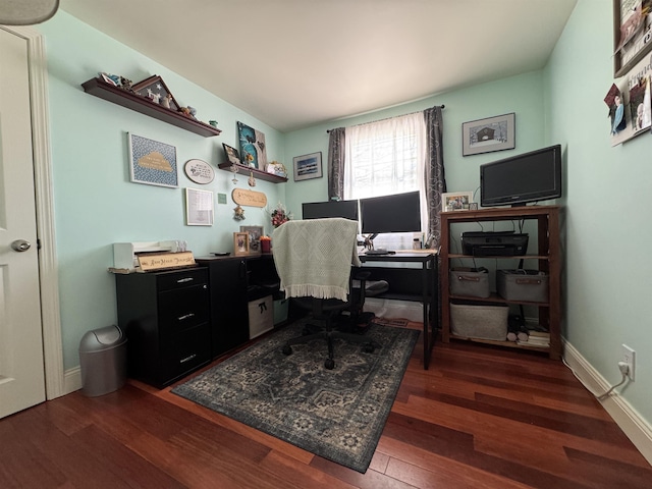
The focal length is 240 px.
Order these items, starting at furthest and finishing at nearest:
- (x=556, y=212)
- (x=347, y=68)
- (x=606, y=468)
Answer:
1. (x=347, y=68)
2. (x=556, y=212)
3. (x=606, y=468)

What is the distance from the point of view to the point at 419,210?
213cm

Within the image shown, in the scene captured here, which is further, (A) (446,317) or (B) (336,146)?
(B) (336,146)

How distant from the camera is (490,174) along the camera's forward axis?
2.04 m

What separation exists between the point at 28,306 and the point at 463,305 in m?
2.89

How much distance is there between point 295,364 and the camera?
1729 millimetres

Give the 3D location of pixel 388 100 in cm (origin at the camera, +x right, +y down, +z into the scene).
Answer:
(65, -149, 250)

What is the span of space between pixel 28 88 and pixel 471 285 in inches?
124

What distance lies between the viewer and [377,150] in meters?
2.70

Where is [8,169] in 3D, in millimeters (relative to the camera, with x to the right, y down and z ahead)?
(-1695, -400, 1290)

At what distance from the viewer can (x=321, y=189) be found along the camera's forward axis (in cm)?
304

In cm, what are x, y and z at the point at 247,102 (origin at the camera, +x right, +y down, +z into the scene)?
(-82, -147, 251)

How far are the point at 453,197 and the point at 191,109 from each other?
2.44 metres

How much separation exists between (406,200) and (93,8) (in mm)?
2461

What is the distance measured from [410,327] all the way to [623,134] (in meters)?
1.92

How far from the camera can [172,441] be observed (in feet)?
3.56

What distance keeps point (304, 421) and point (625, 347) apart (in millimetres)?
1521

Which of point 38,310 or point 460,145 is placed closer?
point 38,310

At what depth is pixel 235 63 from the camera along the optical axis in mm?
1940

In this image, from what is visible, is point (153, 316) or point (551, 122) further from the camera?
point (551, 122)

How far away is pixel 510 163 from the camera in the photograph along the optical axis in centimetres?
192

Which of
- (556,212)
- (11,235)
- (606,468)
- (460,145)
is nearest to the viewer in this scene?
(606,468)

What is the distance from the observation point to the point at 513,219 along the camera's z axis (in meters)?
2.08
